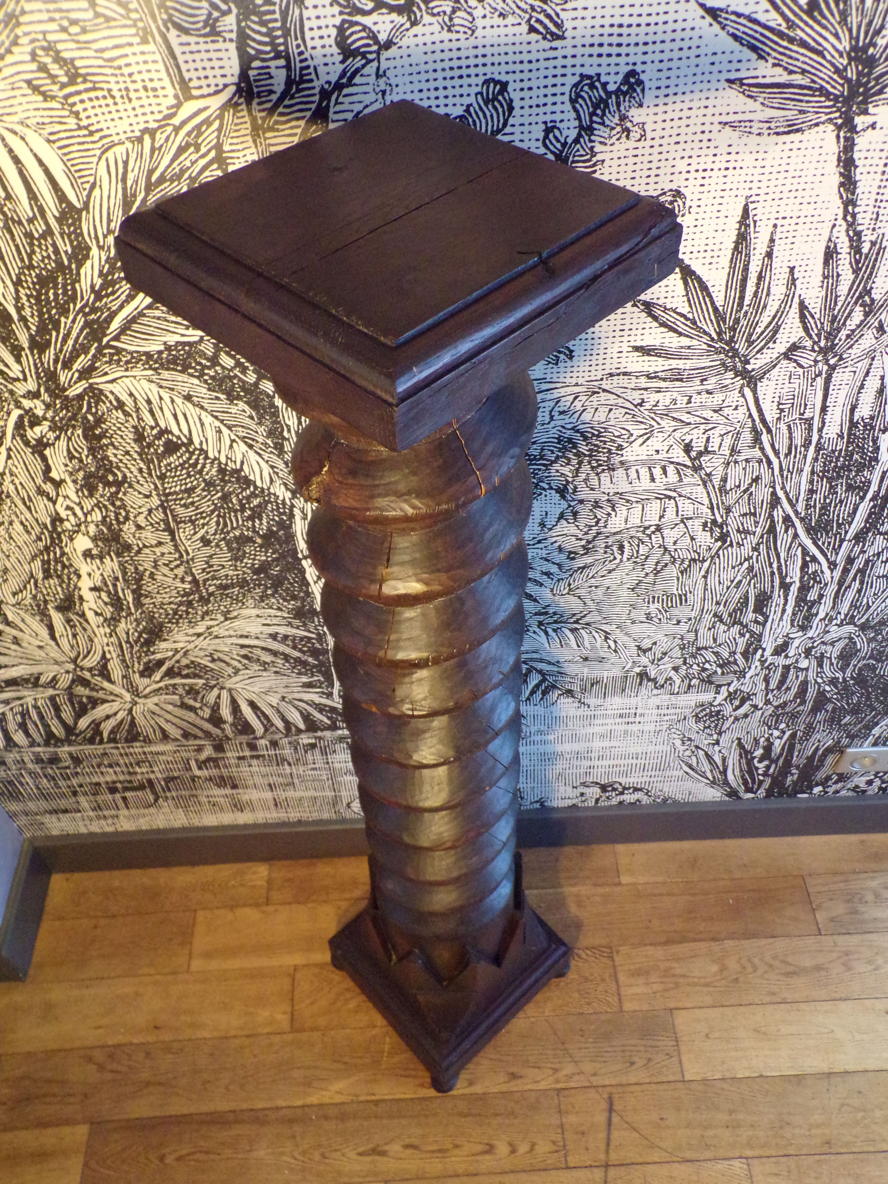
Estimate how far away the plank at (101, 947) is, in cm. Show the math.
Opposite edges: (34, 952), (191, 940)
Physical span ≈ 26.8 cm
Apparent span = sqrt((191 - 34)^2 + (952 - 940)^2) = 157 px
Focal length ≈ 960 px
Depth = focal length * physical span / apparent span = 960 * 26.8 / 157 = 163.9 cm
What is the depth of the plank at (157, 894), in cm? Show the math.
Opposite edges: (46, 897), (267, 881)
Physical span ≈ 39.0 cm
Apparent span = sqrt((267 - 46)^2 + (897 - 881)^2) = 222 px
Depth = focal length * physical span / apparent span = 960 * 39.0 / 222 = 168.6 cm
